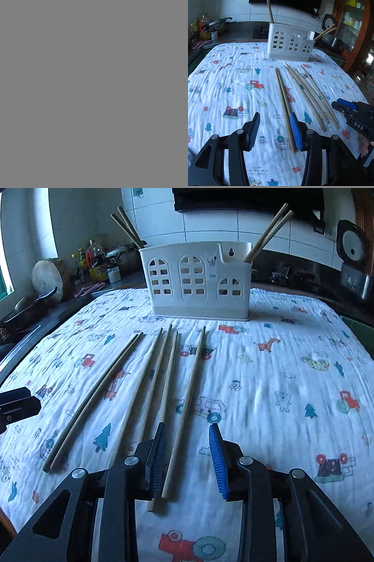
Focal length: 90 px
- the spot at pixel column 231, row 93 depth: 19.0 centimeters
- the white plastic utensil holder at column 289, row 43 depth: 29.7 centimeters
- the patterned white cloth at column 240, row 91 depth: 19.9 centimeters
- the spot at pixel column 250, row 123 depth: 9.0 centimeters
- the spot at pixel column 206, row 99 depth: 16.0 centimeters
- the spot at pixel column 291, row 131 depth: 15.8 centimeters
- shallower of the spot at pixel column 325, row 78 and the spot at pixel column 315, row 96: the spot at pixel column 315, row 96
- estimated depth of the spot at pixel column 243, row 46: 40.3 centimeters
